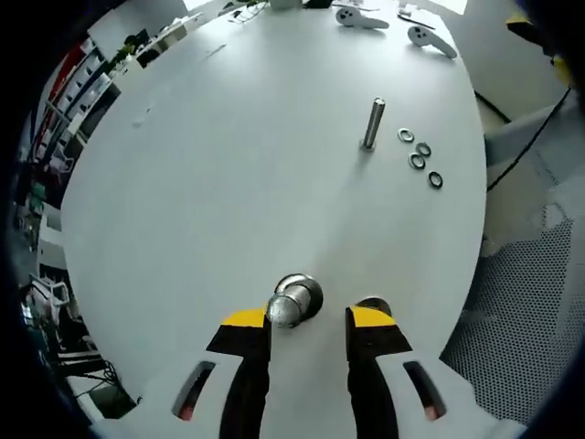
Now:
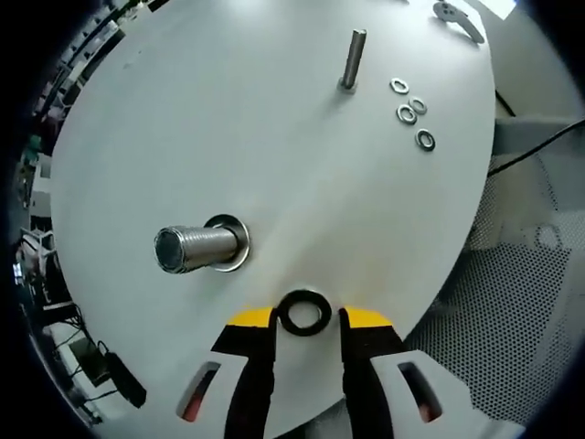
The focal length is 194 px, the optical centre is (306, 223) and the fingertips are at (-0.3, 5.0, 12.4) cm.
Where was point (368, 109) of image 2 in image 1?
[387, 163]
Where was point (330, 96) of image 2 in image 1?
[354, 158]
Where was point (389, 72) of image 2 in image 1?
[395, 123]
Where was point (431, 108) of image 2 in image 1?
[433, 148]
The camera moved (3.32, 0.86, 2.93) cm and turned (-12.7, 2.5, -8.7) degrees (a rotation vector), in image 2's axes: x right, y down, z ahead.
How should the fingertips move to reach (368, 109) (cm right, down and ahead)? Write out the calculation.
In image 1: (387, 163)
Lens distortion: noticeable, but triangulation still works here
Without the rotation = (387, 163) rotated by (12.7, -2.5, 8.7) degrees = (396, 127)
Shift in x = 396 - 368 = 28 px
Pixels from centre = 396 - 306 = 90 px
Depth = (focal length × move right - pixels from centre × move ahead) / shift = (194 × 3.32 - 90 × 2.93) / 28 = (644.08 - 263.7) / 28 = 380.38 / 28 = 13.6 cm
Right of the camera ≈ 5.2 cm
Down from the camera ≈ -9.5 cm
Offset = (right, down, depth) - fingertips = (5.2, -9.5, 13.6) - (-0.3, 5.0, 12.4) = (5.5, -14.5, 1.2) cm
Would closing now pinch that exact spot? no
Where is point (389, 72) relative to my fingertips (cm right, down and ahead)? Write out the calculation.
In image 1: (395, 123)
Lens distortion: too large to triangulate
Depth by eye ≈ 13.2 cm
Right of the camera ≈ 8.1 cm
Down from the camera ≈ -14.5 cm
Offset = (right, down, depth) - fingertips = (8.1, -14.5, 13.2) - (-0.3, 5.0, 12.4) = (8.4, -19.5, 0.8) cm
Would closing now pinch that exact spot? no
